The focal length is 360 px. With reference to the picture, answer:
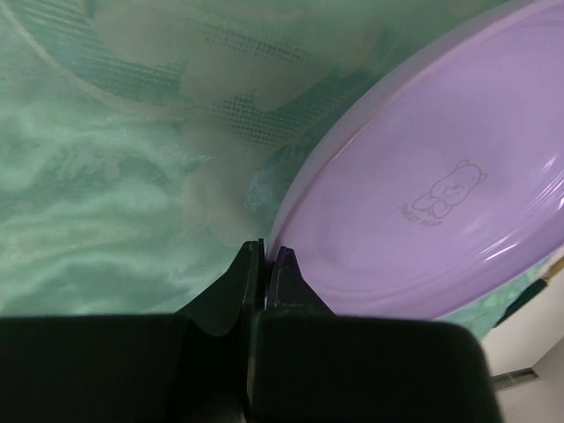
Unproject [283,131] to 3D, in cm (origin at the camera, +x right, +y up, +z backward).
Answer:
(0.1, 4.1, -18.5)

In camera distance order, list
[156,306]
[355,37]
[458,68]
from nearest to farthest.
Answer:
[458,68], [355,37], [156,306]

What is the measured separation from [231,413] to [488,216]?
0.542 ft

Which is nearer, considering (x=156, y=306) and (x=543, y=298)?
(x=156, y=306)

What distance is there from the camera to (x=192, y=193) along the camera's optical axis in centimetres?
18.7

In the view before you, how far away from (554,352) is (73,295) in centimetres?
78.9

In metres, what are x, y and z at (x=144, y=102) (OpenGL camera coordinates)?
(-0.058, 0.046, -0.154)

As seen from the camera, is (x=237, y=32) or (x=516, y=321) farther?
(x=516, y=321)

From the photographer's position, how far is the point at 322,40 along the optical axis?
0.165 metres

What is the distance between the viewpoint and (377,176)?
14.2 cm

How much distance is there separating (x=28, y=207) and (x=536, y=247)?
261mm

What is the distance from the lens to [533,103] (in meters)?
0.136

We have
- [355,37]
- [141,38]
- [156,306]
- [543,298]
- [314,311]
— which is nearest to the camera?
[314,311]

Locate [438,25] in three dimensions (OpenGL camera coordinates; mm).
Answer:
(79, 94, -181)

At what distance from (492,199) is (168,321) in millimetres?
178

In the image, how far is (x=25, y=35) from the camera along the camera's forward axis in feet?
0.416

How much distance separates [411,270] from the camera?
0.646ft

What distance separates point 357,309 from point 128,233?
5.09 inches

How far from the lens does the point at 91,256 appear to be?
186mm

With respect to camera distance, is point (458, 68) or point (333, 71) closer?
point (458, 68)

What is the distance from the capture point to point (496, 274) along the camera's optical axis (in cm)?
21.2

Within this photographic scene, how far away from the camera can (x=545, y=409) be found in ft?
2.188

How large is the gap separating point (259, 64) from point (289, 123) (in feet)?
0.111
